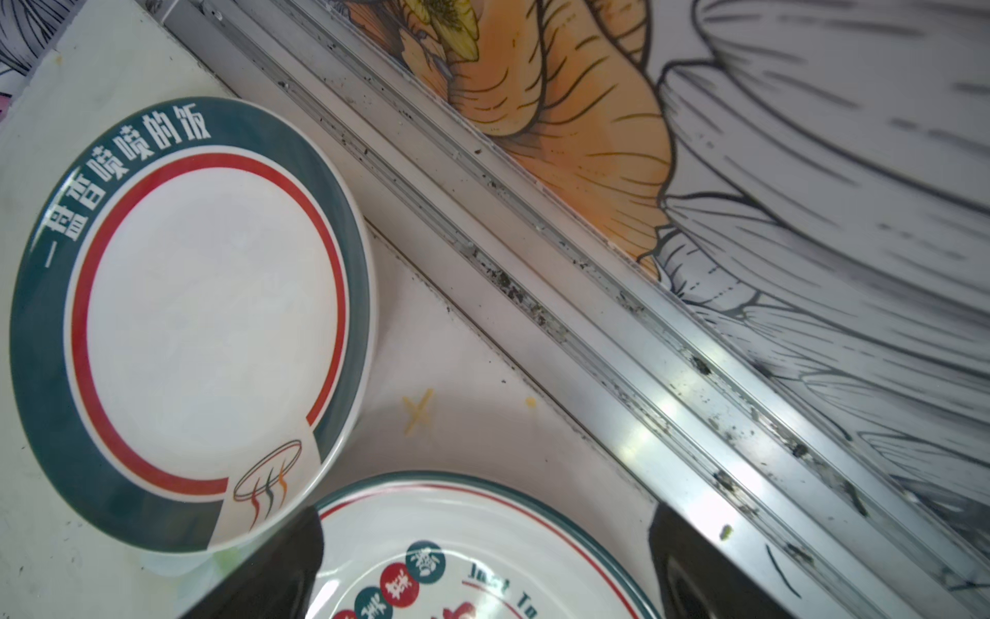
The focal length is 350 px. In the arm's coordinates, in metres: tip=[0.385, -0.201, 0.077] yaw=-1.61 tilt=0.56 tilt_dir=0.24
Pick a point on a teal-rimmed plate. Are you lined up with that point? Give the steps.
Teal-rimmed plate: pixel (194, 308)
Where the gripper would land: (512, 450)
Error right in the picture ~ -0.177 m
Error up in the picture ~ 0.064 m
Picture right, in the arm's axes = (cos(yaw), sin(yaw)) = (cos(-1.61), sin(-1.61)) = (-0.039, -0.999)
Picture up, in the arm's axes = (-sin(yaw), cos(yaw)) = (0.999, -0.039)
Move = error right * picture right + error up * picture up = -0.177 * (-0.039, -0.999) + 0.064 * (0.999, -0.039) = (0.071, 0.174) m
Target = tip + move = (0.385, -0.201) + (0.071, 0.174) = (0.456, -0.027) m
Distance to move = sqrt(0.071**2 + 0.174**2) = 0.188 m
Lined up (within 0.02 m)? 0.188 >= 0.02, so no
